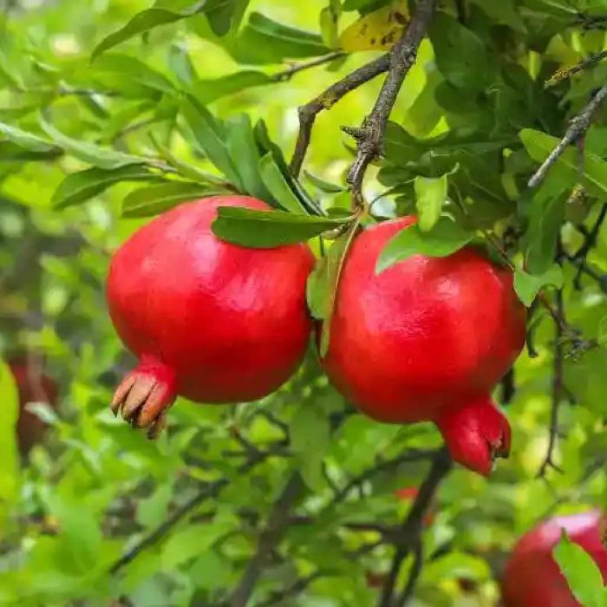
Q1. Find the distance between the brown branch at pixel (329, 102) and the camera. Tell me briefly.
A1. It's 704mm away.

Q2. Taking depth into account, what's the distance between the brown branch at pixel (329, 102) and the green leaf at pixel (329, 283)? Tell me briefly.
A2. roughly 77mm

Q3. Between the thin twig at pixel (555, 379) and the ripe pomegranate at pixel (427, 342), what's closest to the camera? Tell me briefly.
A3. The ripe pomegranate is nearer the lens.

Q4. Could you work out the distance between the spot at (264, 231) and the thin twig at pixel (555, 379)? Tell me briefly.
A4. roughly 222mm

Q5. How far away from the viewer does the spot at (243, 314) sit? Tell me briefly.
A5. It's 680mm away.

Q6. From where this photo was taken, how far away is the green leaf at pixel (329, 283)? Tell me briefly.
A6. The depth is 681mm.

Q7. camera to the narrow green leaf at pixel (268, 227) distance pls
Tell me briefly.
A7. Around 669mm.

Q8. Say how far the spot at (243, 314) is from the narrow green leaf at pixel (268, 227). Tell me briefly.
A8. Roughly 36mm in a straight line.

